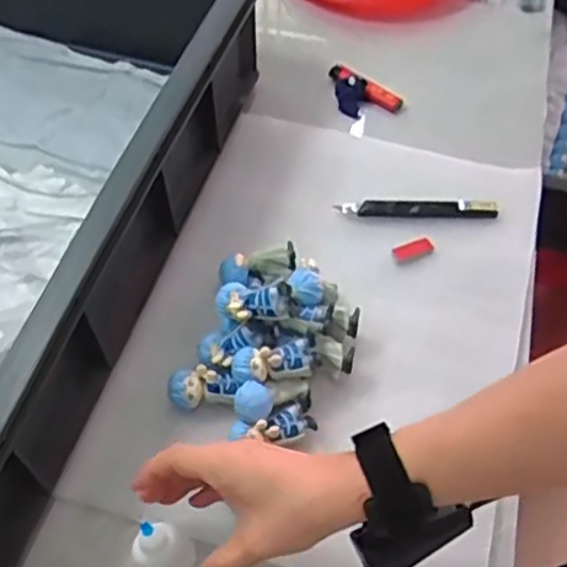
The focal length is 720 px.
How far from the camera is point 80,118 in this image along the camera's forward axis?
702 mm

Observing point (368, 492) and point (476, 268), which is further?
point (476, 268)

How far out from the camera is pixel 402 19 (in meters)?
0.794

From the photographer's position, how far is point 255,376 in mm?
504

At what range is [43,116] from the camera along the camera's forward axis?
706 mm

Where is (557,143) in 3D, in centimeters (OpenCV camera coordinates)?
(34.9, -17.5, 95.1)

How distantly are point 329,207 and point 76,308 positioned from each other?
0.267 m

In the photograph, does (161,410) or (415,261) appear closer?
(161,410)

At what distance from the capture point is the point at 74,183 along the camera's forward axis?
64.5 cm

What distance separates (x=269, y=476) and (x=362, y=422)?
0.161m

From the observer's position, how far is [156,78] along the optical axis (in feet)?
2.355

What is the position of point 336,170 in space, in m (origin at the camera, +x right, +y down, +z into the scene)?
(0.046, -0.098, 0.655)

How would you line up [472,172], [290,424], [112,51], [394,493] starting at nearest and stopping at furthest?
[394,493] < [290,424] < [472,172] < [112,51]

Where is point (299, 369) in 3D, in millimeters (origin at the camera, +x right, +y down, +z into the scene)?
(11, 63, 511)

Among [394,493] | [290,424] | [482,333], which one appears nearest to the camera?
[394,493]

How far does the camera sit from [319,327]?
1.734 feet

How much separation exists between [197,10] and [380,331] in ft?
1.107

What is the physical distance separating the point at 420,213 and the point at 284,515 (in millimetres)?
343

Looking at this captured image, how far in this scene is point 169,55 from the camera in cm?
72.6

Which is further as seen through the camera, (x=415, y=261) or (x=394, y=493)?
(x=415, y=261)

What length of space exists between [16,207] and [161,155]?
0.169 metres

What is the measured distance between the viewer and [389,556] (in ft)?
1.330

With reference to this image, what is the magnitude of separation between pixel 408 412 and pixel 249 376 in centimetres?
13.3
